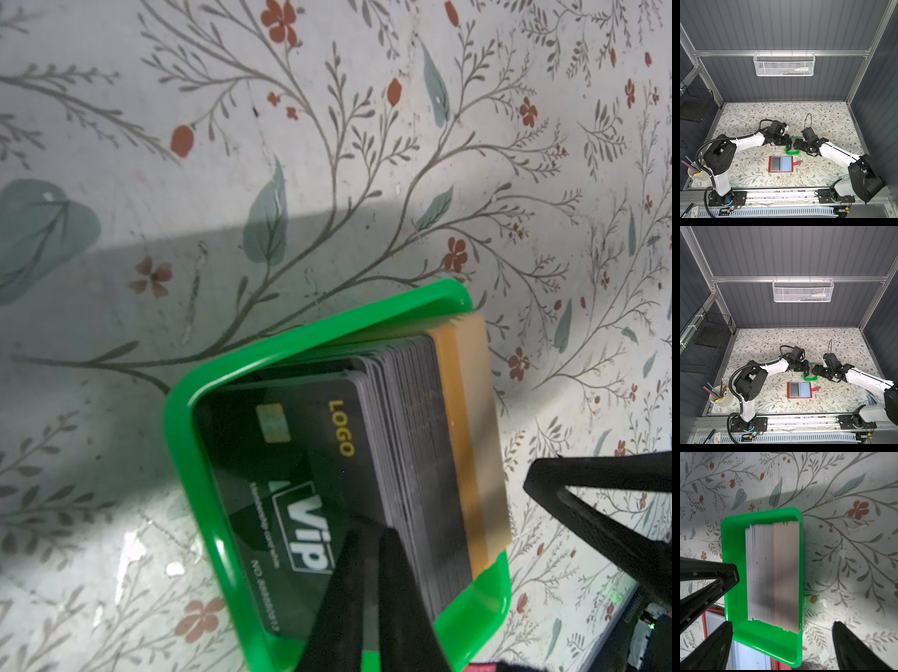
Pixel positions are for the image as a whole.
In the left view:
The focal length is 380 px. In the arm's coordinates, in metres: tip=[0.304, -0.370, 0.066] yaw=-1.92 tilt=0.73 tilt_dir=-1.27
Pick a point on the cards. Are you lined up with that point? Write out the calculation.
Cards: at (391, 443)
Where the gripper would land if it went straight down: (331, 523)
Offset right in the image ~ 0.011 m
Offset up in the image ~ 0.023 m
Image right, in the arm's axes = (cos(yaw), sin(yaw)) = (cos(-1.92), sin(-1.92)) = (-0.342, -0.940)
Image up, in the arm's axes = (-sin(yaw), cos(yaw)) = (0.940, -0.342)
Move = offset right * image right + offset up * image up = 0.011 * (-0.342, -0.940) + 0.023 * (0.940, -0.342) = (0.018, -0.018) m
New position = tip + move = (0.304, -0.370) + (0.018, -0.018) = (0.322, -0.388) m
Length of the move = sqrt(0.018**2 + (-0.018)**2) = 0.025 m
Lined up (within 0.02 m)? 0.025 >= 0.02, so no
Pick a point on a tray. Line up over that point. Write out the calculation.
Tray: at (181, 419)
Where the gripper would land if it went straight down: (331, 523)
Offset right in the image ~ -0.040 m
Offset up in the image ~ 0.036 m
Image right, in the arm's axes = (cos(yaw), sin(yaw)) = (cos(-1.92), sin(-1.92)) = (-0.342, -0.940)
Image up, in the arm's axes = (-sin(yaw), cos(yaw)) = (0.940, -0.342)
Move = offset right * image right + offset up * image up = -0.040 * (-0.342, -0.940) + 0.036 * (0.940, -0.342) = (0.048, 0.025) m
New position = tip + move = (0.304, -0.370) + (0.048, 0.025) = (0.352, -0.345) m
Length of the move = sqrt(0.048**2 + 0.025**2) = 0.054 m
Lined up before the move (within 0.02 m)? 0.054 >= 0.02, so no
